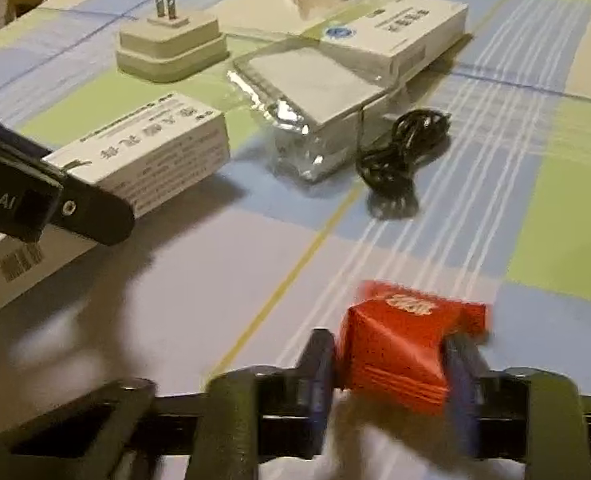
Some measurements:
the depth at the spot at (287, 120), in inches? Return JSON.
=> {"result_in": 10.5}
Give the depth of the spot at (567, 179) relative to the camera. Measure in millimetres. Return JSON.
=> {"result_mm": 268}
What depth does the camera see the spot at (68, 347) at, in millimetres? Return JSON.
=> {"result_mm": 213}
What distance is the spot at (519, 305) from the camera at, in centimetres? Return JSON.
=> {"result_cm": 21.1}
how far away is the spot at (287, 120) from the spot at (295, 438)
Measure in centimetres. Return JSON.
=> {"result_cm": 19.1}
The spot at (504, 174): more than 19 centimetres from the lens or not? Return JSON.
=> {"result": true}
